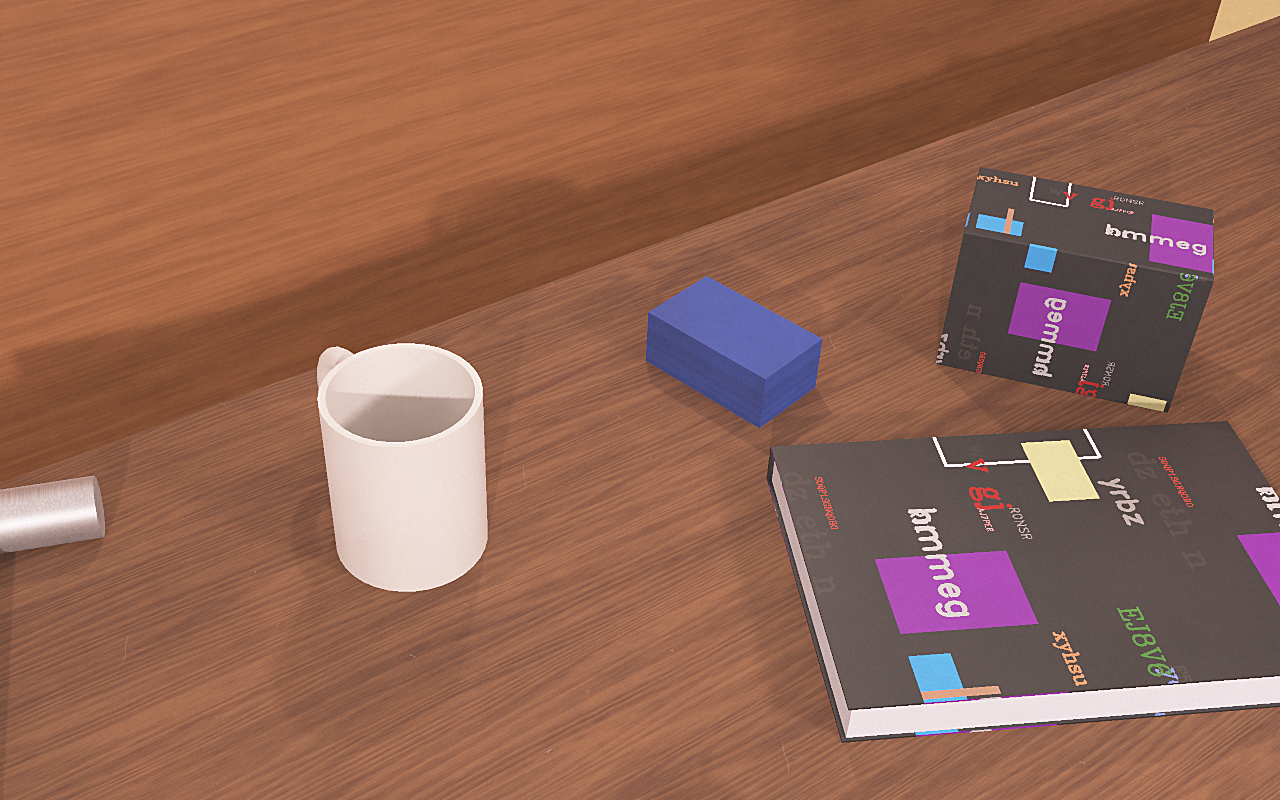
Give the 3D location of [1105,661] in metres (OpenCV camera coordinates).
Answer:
(0.184, 0.103, 0.585)

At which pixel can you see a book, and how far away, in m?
(1034,576), 0.619 m

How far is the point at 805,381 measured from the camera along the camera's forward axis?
0.73 metres

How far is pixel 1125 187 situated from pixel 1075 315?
0.22 meters

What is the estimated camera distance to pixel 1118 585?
2.024ft

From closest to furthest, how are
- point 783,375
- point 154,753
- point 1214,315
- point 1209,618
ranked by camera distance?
point 154,753 < point 1209,618 < point 783,375 < point 1214,315

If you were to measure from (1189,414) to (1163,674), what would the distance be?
200mm

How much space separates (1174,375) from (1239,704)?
0.19m

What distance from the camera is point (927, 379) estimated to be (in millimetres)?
752

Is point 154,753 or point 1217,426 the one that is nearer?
point 154,753

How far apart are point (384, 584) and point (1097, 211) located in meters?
0.39

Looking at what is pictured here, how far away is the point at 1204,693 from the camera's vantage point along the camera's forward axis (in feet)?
1.93

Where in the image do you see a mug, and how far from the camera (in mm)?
[408,487], 588 mm

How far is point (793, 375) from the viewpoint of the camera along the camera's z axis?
71.8cm

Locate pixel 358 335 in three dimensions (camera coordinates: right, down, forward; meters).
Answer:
(-0.206, -0.047, 1.083)

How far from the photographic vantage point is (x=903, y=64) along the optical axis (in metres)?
1.28

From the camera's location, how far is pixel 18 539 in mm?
621

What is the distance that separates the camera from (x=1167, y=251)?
70.3 centimetres

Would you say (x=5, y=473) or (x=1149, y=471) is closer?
(x=1149, y=471)
